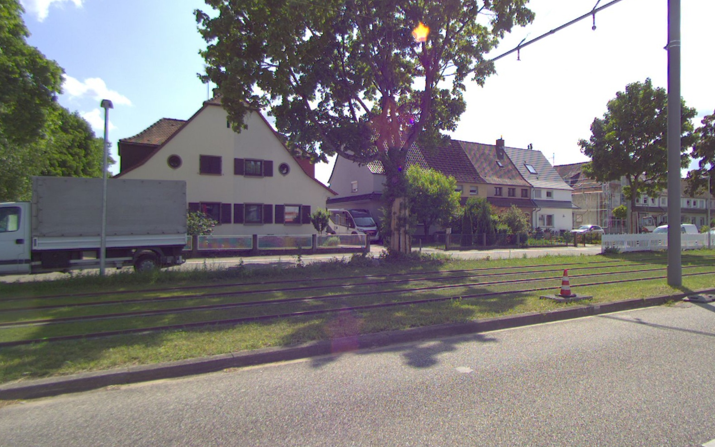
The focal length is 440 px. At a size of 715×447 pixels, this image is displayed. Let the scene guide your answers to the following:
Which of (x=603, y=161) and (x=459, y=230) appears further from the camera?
(x=459, y=230)

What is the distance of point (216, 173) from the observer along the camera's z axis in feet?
91.3

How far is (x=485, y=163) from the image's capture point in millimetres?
46050

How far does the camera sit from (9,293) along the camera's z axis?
1006 cm

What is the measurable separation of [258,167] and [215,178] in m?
2.77

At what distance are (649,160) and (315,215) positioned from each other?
1976cm

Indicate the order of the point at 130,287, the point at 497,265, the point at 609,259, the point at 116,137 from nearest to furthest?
the point at 130,287, the point at 497,265, the point at 609,259, the point at 116,137

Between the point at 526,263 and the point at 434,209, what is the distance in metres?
18.3

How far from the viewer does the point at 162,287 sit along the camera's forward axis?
10.8m

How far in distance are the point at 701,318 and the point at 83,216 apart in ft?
47.7

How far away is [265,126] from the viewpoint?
2917 centimetres

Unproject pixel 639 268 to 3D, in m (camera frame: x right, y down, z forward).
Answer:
(9.62, 1.47, 14.54)

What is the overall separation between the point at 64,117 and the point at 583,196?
5467 centimetres

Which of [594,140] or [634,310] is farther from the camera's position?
[594,140]

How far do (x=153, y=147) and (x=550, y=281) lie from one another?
23.0 meters

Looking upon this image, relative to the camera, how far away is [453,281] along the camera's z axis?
1120 cm

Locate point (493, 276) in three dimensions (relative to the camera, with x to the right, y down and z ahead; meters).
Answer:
(3.93, 1.47, 12.55)

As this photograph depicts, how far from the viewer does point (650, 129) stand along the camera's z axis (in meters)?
23.1

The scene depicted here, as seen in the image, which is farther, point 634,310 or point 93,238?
point 93,238

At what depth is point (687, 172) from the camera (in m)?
36.5

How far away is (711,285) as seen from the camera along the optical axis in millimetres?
10045

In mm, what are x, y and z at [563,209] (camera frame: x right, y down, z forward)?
(23309, -1552, 48690)

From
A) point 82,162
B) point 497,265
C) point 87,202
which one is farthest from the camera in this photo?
point 82,162
